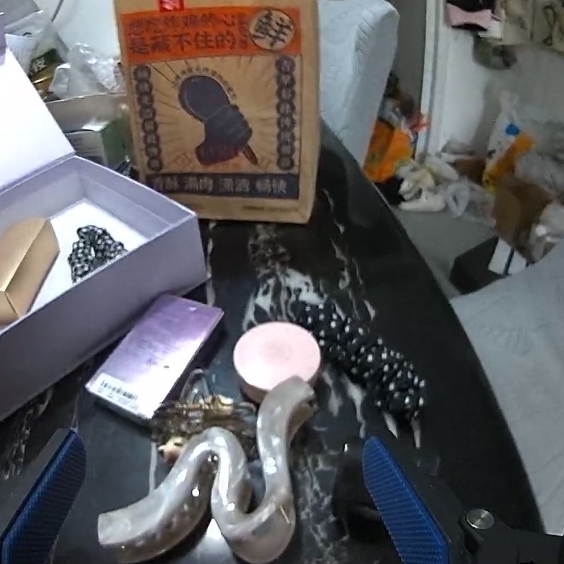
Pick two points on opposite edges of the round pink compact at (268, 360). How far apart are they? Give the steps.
Actual span ~ 5.0 cm
Endpoints: (236, 372), (317, 343)
Span in the image = sqrt((317 - 236)**2 + (372 - 343)**2) = 86 px
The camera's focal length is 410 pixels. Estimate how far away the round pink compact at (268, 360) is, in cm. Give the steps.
Distance = focal length * actual span / span in the image = 410 * 5.0 / 86 = 23.8 cm
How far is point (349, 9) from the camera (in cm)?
57.1
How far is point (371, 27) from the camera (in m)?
0.412
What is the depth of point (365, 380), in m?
0.227
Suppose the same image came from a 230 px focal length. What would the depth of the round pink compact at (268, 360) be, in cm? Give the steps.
Distance = focal length * actual span / span in the image = 230 * 5.0 / 86 = 13.4 cm
